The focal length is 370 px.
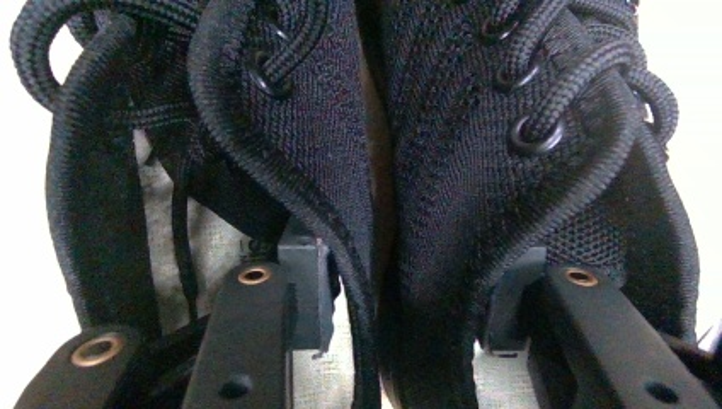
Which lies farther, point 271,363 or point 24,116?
point 24,116

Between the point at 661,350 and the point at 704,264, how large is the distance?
0.172 m

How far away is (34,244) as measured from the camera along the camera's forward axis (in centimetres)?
16.7

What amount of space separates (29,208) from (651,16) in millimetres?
299

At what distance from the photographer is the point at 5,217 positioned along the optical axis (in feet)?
0.544

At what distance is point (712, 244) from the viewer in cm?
17.7

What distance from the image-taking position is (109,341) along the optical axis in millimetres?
58

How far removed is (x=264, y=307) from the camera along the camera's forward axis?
0.210 ft

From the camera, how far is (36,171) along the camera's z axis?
0.543 feet

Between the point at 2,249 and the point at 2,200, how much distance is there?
0.022 m

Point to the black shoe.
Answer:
(443, 195)

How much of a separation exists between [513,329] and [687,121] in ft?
0.554

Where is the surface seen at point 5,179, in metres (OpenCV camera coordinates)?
(-0.160, -0.011, 0.165)

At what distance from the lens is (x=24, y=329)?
0.551ft

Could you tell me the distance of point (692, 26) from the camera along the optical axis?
17.2 centimetres

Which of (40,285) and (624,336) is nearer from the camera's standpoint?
(624,336)

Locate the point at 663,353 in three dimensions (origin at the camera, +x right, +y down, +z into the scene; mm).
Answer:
(44, 22, 54)
